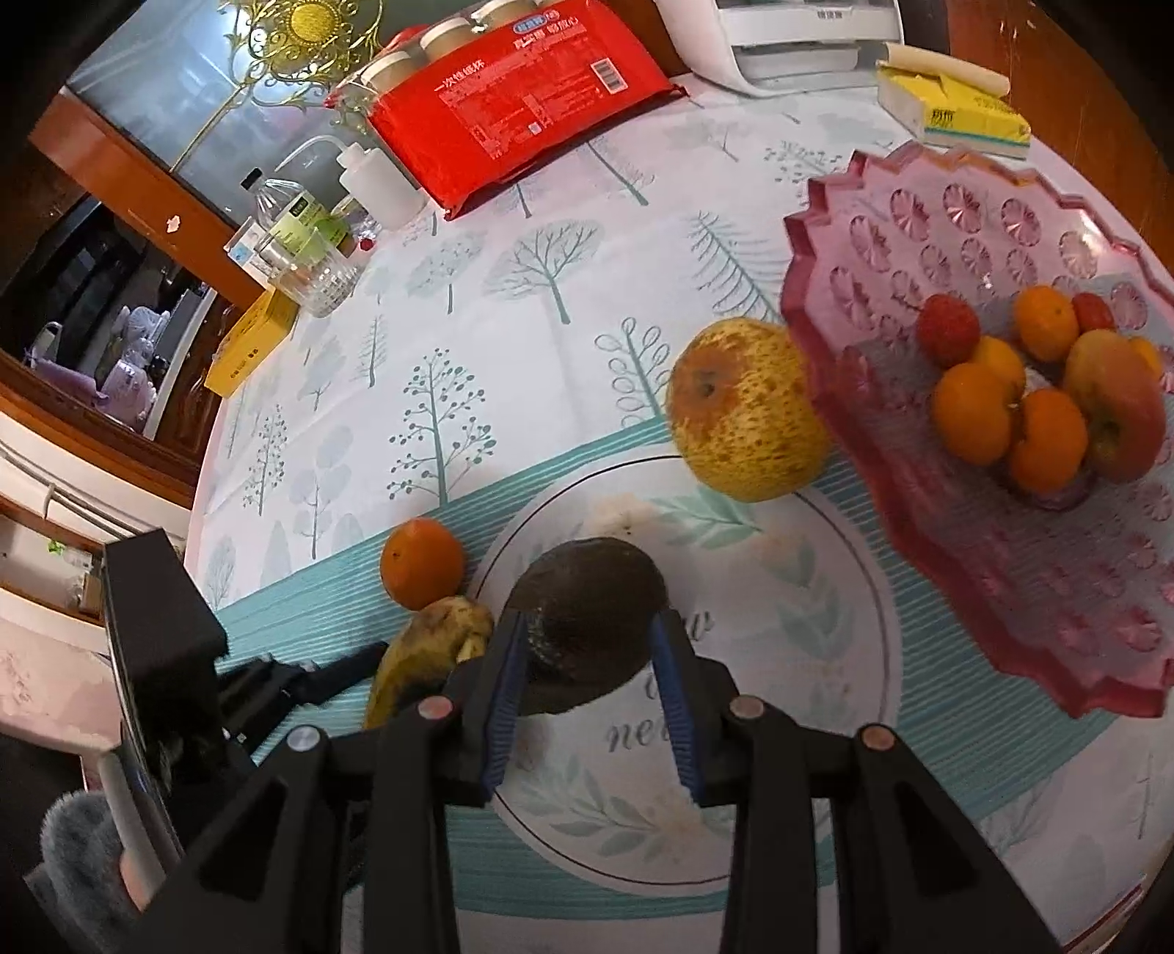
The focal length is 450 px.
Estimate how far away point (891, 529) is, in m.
0.097
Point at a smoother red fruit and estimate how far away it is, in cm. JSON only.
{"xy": [947, 323], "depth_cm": 13.1}
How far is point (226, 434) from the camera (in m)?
0.448
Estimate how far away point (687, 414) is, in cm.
15.8
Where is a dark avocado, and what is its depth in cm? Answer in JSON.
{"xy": [593, 594], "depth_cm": 14.6}
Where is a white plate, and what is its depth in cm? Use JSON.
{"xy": [776, 588], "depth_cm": 16.7}
